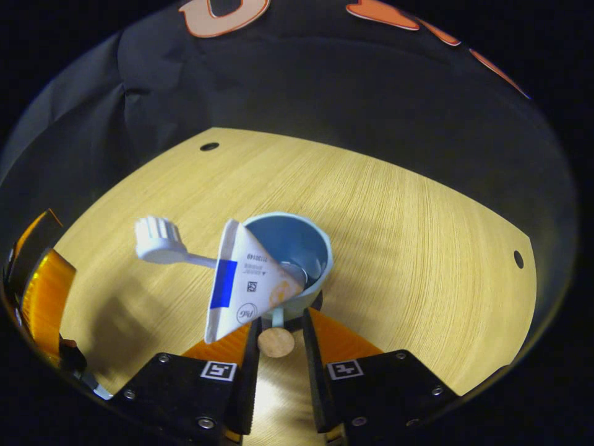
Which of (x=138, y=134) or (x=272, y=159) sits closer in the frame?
(x=272, y=159)

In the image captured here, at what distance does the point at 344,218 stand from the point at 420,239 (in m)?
0.13

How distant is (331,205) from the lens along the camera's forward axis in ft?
1.05

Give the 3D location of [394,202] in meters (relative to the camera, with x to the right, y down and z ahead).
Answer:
(0.176, -0.042, 0.326)

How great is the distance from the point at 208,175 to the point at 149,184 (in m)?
0.16

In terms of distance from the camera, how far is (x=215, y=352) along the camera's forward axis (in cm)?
7.7

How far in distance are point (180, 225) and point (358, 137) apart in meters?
0.41

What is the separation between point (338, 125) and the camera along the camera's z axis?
37.8cm

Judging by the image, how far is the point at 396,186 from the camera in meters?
0.36

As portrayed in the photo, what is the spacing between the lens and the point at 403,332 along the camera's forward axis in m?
0.18

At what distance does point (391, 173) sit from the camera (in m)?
0.39

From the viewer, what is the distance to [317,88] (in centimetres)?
30.7

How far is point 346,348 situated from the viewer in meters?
0.08

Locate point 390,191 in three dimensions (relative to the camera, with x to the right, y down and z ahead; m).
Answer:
(0.180, -0.068, 0.347)

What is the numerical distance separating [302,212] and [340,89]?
0.921 feet

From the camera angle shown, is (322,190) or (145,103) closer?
(322,190)
